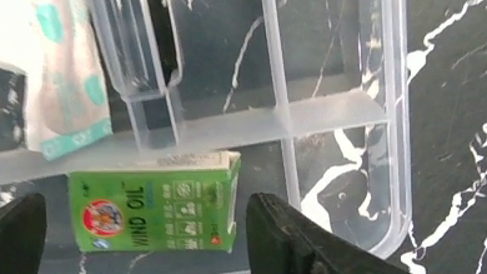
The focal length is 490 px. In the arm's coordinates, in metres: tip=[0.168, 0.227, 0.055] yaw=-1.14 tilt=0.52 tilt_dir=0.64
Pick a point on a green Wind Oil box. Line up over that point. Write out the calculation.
Green Wind Oil box: at (169, 203)
Going straight down, the gripper lands at: (152, 176)
Gap right in the image ≈ 0.005 m
Gap up in the image ≈ -0.010 m
Image right, in the arm's axes = (cos(yaw), sin(yaw)) = (cos(-1.14), sin(-1.14)) = (0.418, -0.909)
Image up, in the arm's axes = (-sin(yaw), cos(yaw)) = (0.909, 0.418)
Move = gap right × image right + gap up × image up = 0.005 × (0.418, -0.909) + (-0.010) × (0.909, 0.418) = (-0.007, -0.009) m
Target = tip + move = (0.168, 0.227) + (-0.007, -0.009) = (0.161, 0.218) m
Distance to move = √((-0.007)² + (-0.009)²) = 0.011 m
Lined up before the move (within 0.02 m)? 0.011 < 0.02, so yes
